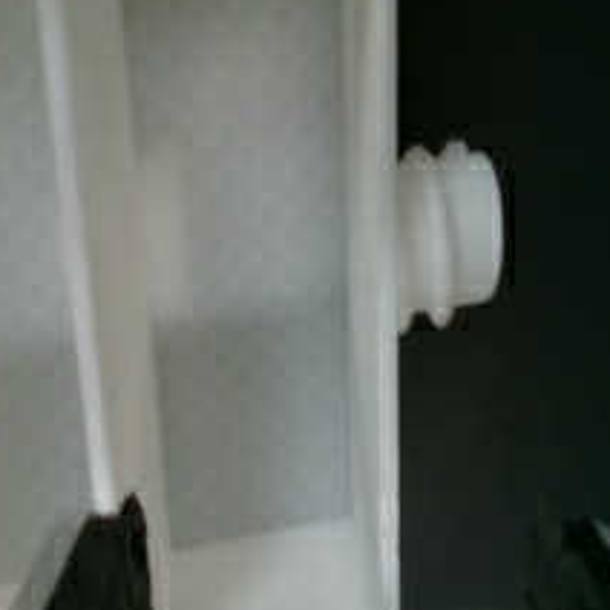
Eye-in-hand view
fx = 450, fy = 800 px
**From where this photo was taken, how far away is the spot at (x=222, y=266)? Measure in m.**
Roughly 0.133 metres.

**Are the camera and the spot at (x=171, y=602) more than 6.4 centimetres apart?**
Yes.

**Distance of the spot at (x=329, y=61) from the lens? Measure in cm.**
Roughly 12.7 centimetres.

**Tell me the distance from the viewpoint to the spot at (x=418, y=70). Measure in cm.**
Roughly 13.0 centimetres.

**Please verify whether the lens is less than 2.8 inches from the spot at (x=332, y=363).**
No.

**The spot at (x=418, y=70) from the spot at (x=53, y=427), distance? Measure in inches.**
Roughly 4.8 inches.

